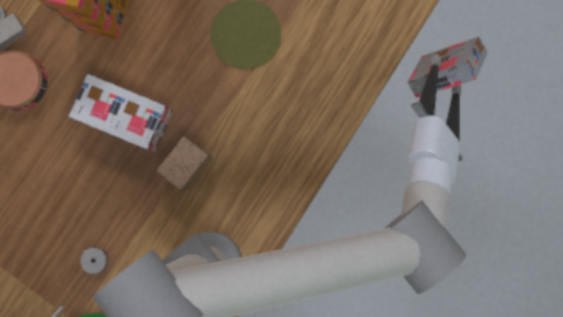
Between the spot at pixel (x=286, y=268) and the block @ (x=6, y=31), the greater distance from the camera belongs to the block @ (x=6, y=31).
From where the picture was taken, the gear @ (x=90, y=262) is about 4.1ft away.
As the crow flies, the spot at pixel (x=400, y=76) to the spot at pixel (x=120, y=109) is 3.7ft.
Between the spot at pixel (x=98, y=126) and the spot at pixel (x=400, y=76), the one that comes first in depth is the spot at pixel (x=98, y=126).
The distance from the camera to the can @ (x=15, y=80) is 4.0ft.
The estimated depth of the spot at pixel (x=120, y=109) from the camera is 3.9ft.
